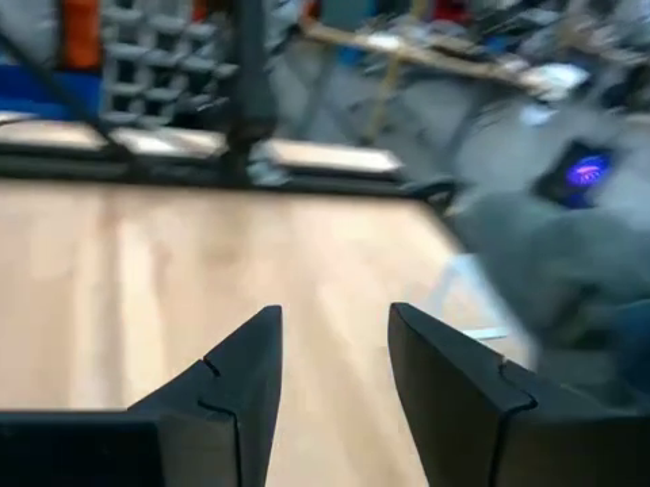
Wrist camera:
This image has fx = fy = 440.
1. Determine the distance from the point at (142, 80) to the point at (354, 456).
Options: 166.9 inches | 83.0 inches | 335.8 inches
83.0 inches
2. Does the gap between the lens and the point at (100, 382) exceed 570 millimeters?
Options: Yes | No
No
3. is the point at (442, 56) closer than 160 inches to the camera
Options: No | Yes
Yes
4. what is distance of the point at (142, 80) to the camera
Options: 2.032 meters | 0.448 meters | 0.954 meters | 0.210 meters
2.032 meters
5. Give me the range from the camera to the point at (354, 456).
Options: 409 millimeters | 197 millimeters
409 millimeters
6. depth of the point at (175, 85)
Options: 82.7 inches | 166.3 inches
82.7 inches
